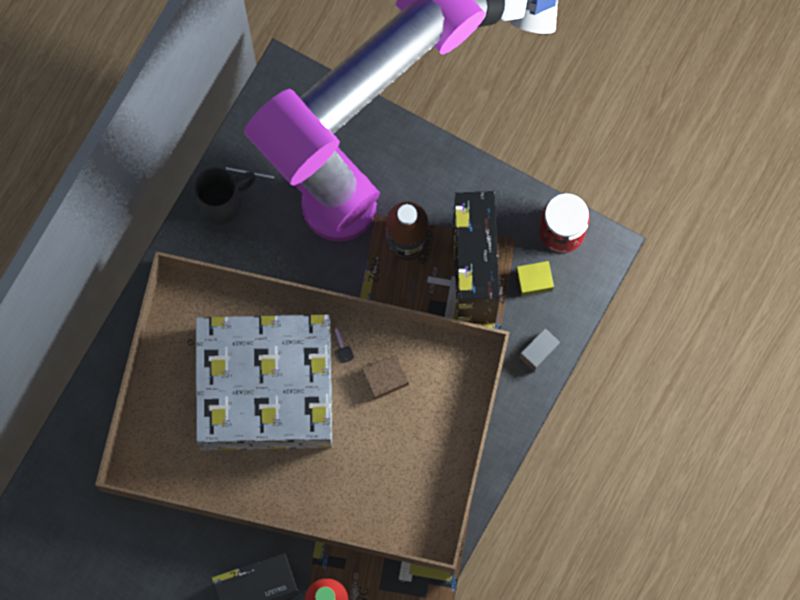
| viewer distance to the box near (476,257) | 4.16 metres. |
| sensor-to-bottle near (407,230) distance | 4.23 metres. |
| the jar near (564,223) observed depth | 4.26 metres. |
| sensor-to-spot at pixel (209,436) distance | 4.22 metres. |
